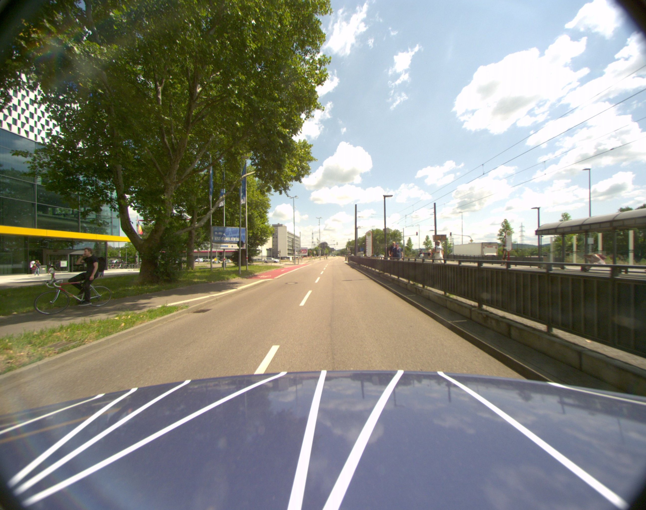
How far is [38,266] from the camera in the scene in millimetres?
23689

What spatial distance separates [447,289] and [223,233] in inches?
809

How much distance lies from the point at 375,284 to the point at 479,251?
1484 inches

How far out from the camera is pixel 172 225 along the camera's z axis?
1209cm

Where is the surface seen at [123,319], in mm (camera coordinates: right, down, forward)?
(-5186, 1596, 5856)

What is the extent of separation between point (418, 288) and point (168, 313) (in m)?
7.95

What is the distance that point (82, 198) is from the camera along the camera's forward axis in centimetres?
1116

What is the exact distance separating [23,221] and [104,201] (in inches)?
1736

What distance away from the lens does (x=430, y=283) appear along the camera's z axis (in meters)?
6.72

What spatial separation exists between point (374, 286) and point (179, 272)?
10.5m

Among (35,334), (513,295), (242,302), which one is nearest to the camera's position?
(513,295)

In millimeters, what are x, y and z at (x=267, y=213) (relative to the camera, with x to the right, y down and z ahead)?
(-10538, -8185, 41786)

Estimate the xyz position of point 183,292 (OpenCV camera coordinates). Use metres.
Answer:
(-6.52, 1.62, 10.49)

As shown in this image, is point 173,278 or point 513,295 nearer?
point 513,295

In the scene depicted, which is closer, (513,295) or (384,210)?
(513,295)

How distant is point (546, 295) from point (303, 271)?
2206cm

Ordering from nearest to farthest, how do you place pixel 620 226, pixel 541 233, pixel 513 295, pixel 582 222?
pixel 513 295 < pixel 620 226 < pixel 582 222 < pixel 541 233

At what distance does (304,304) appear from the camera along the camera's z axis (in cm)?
778

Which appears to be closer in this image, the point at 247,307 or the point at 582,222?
the point at 247,307

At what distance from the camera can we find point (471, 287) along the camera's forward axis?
4.71m

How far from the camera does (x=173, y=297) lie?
9.27m

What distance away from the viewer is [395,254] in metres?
12.3

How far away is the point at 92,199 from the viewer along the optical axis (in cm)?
1198
